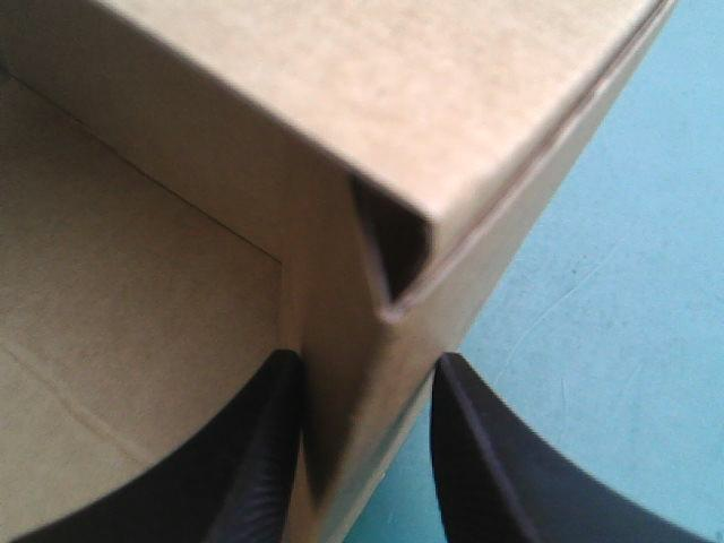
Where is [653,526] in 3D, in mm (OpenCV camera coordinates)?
(33, 32, 64)

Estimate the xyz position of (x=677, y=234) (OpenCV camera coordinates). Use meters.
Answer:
(0.153, -0.005, 0.273)

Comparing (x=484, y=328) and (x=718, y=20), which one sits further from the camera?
(x=718, y=20)

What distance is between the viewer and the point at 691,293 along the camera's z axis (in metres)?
0.261

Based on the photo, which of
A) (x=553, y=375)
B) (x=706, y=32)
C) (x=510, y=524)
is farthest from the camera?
(x=706, y=32)

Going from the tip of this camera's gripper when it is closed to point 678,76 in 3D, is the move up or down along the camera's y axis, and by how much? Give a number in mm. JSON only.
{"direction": "up", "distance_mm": 125}

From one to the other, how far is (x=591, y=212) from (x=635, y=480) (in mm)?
122

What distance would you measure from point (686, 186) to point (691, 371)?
0.094 metres

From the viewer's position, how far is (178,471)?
2.92 inches

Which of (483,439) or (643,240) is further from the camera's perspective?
(643,240)

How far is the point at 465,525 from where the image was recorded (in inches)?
3.57

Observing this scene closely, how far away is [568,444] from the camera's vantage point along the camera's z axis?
0.235 metres

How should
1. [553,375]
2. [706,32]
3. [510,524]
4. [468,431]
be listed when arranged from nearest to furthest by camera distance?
[510,524] → [468,431] → [553,375] → [706,32]

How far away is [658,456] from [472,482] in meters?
0.187

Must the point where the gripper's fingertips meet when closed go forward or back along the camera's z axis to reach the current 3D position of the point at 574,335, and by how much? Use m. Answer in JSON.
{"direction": "forward", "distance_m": 0.131}

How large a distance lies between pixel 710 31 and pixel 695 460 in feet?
0.780

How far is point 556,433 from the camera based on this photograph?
23.6 centimetres

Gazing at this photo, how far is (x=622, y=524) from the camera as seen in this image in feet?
0.209

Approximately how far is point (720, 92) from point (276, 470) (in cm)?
32.0

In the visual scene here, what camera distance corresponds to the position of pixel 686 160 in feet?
0.947

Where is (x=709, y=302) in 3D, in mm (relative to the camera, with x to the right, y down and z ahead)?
(160, 26, 259)

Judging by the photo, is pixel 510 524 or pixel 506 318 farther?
pixel 506 318

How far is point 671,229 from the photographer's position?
10.77 inches

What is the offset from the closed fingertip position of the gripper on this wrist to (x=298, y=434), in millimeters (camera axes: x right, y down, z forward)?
(-14, 7, -6)

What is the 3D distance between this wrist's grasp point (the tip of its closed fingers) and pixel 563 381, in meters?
0.153

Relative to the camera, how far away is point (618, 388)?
0.800ft
